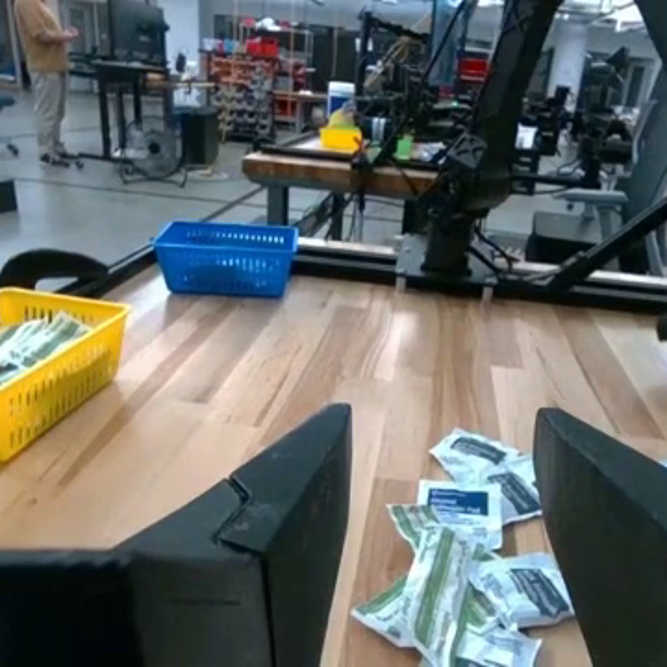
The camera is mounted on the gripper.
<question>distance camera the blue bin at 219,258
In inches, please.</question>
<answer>About 25.8 inches from the camera.</answer>
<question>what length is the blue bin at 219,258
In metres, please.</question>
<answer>around 0.140 metres</answer>
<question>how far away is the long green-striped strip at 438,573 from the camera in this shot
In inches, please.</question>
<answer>Looks like 12.3 inches.</answer>
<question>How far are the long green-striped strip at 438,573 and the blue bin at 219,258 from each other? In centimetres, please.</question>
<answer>I'd say 45.7 centimetres.</answer>
